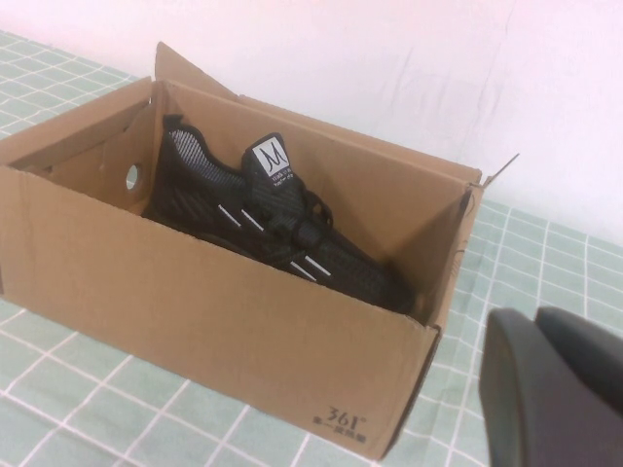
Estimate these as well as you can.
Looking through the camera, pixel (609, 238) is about 71.5 centimeters away.
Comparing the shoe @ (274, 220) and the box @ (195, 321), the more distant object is the shoe.
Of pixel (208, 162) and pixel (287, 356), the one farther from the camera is pixel (208, 162).
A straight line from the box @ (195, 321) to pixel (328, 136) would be 22.1 centimeters long.
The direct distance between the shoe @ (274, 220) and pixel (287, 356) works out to 15.5 centimeters.
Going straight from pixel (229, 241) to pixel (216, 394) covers 14.2 centimeters.
